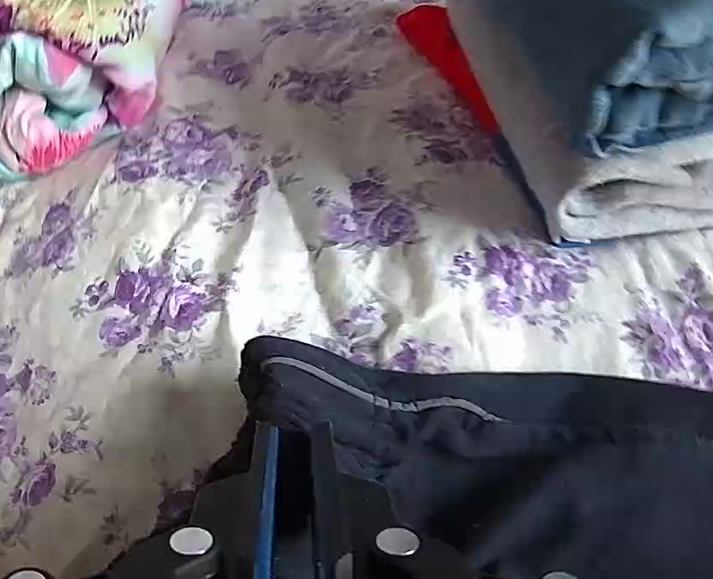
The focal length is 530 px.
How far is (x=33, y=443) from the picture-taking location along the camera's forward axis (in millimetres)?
164

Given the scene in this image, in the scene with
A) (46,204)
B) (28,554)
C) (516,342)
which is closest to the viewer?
(28,554)

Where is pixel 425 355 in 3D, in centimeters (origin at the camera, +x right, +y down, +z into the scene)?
(2.6, 2.5, 19.6)

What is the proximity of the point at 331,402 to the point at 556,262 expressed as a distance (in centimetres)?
12.4

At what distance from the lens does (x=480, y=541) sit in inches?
5.76

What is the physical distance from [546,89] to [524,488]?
139 mm

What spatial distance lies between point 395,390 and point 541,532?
0.226ft

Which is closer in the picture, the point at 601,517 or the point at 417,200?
the point at 601,517

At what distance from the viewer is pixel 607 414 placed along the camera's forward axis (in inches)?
6.87

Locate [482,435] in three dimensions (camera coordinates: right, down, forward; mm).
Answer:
(43, 48, 170)

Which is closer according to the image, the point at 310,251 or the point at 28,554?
the point at 28,554

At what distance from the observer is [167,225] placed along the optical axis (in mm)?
223

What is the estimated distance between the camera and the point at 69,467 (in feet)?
0.524

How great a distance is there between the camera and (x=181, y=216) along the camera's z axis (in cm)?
22.8

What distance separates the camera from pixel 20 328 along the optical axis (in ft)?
0.636

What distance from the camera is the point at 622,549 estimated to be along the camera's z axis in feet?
0.472

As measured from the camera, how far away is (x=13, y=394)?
0.176 m

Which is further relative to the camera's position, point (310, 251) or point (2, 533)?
point (310, 251)

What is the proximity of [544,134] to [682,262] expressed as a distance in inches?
3.90

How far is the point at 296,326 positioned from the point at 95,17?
18.8 centimetres

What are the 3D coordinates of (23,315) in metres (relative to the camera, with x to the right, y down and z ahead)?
(-0.145, 0.010, 0.198)

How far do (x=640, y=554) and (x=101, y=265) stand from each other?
240 mm

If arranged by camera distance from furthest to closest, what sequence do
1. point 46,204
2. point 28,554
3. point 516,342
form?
point 46,204
point 516,342
point 28,554
